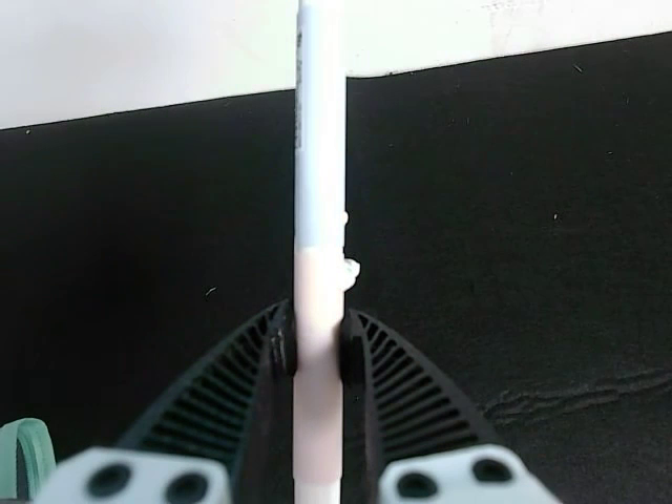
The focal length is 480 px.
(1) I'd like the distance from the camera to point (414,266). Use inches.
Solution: Maybe 15.0in.
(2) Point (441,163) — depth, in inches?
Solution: Maybe 16.2in.
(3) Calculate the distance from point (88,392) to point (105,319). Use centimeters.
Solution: I'd say 5.5cm.
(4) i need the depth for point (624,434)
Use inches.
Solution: Close to 12.8in.
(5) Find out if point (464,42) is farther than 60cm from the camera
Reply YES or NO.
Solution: NO.
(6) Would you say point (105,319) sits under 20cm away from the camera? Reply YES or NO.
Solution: NO.
